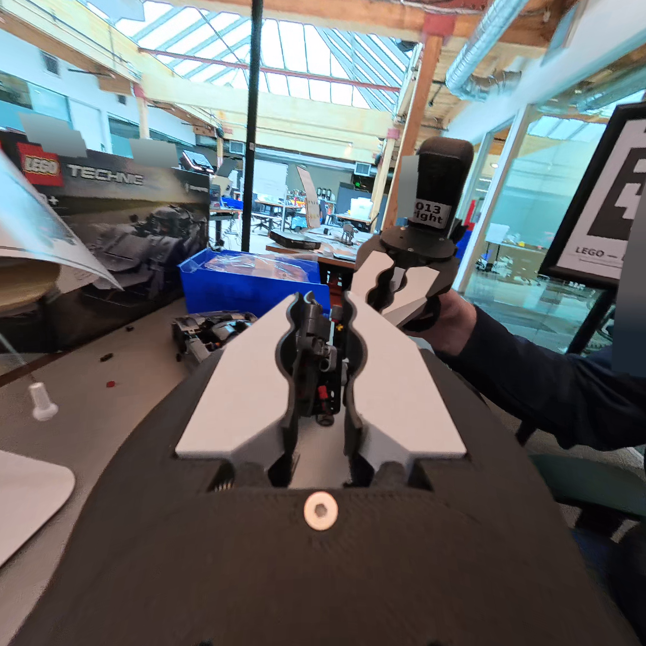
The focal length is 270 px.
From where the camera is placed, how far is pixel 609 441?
350 mm

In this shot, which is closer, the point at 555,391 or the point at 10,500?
the point at 10,500

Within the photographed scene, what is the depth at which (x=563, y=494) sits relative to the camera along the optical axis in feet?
1.323

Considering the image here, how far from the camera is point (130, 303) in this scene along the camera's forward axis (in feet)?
1.553

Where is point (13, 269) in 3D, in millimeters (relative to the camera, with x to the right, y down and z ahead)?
(-212, -37, 185)

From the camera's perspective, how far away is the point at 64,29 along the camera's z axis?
4.401 metres

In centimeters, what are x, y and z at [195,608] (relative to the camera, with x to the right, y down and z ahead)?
(-1.8, 4.1, 3.9)

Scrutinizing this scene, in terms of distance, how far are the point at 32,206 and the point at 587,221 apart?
83.9 cm

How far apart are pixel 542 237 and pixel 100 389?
443.7 cm

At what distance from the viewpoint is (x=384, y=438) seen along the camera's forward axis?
0.066 metres

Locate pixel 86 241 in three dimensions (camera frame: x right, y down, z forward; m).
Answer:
(-0.328, -0.113, 0.375)

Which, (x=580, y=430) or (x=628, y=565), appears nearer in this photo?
(x=628, y=565)

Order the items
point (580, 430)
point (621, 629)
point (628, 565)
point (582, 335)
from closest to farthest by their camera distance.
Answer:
point (621, 629) → point (628, 565) → point (580, 430) → point (582, 335)

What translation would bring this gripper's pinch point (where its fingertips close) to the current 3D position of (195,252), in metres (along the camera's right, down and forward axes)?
(-0.294, -0.147, 0.474)

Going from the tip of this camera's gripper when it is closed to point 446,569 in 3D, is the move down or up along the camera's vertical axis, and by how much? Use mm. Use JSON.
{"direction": "down", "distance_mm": 54}

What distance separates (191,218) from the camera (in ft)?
1.922

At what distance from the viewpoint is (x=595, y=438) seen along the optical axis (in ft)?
1.172

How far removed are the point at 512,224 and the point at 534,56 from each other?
1.826m

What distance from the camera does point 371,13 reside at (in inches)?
119.95

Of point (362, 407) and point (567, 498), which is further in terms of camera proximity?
point (567, 498)

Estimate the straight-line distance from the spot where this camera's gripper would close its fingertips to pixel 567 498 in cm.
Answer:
51.6

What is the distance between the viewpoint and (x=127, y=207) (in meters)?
0.425

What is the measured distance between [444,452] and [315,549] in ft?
0.116

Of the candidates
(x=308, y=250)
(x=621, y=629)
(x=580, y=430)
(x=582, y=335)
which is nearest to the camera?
(x=621, y=629)

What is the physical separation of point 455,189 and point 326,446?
28.7cm

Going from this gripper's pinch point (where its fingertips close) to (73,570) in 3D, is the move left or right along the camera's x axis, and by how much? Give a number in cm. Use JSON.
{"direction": "left", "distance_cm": 4.2}

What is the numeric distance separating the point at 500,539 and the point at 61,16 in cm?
759.9
